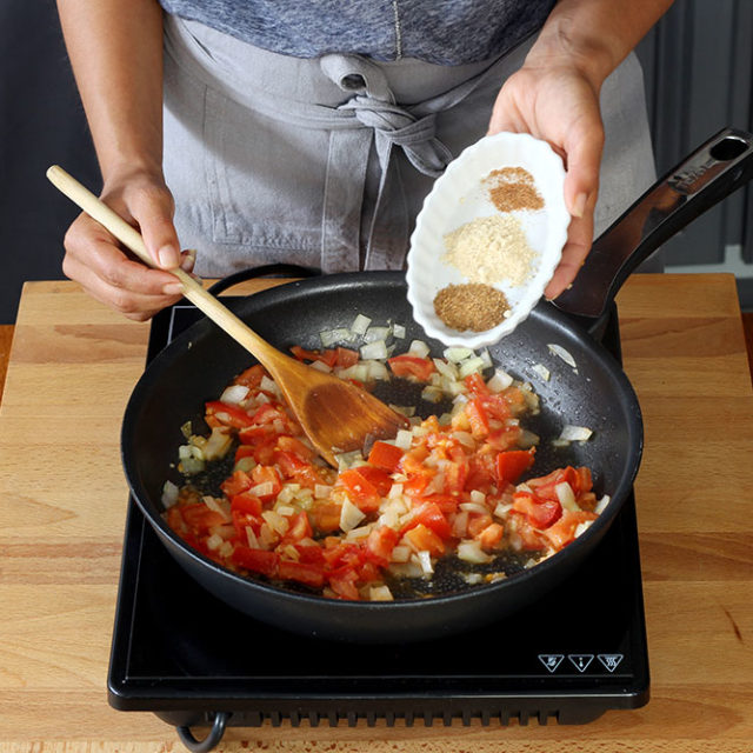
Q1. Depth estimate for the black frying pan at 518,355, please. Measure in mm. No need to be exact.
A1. 956 mm

